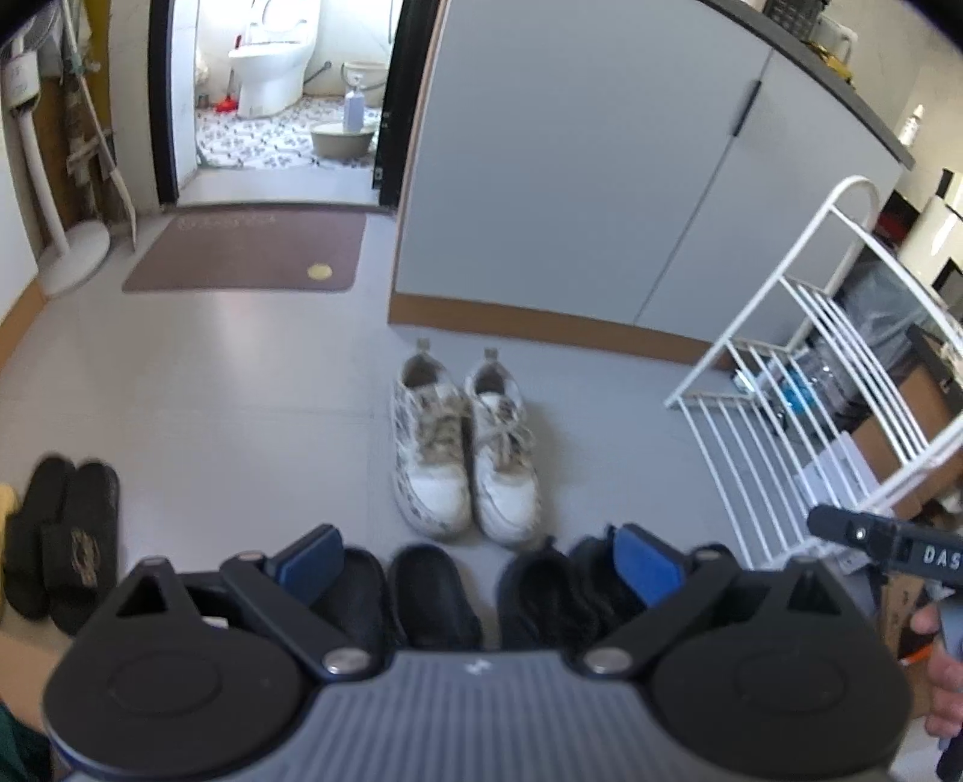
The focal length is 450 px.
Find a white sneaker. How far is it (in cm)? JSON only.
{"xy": [506, 484], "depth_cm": 62.4}
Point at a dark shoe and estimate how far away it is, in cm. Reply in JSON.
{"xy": [433, 615], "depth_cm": 52.6}
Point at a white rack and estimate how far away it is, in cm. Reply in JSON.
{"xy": [770, 479], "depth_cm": 85.0}
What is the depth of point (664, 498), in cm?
75.5
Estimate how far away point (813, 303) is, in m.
0.61
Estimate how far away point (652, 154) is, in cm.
57.5
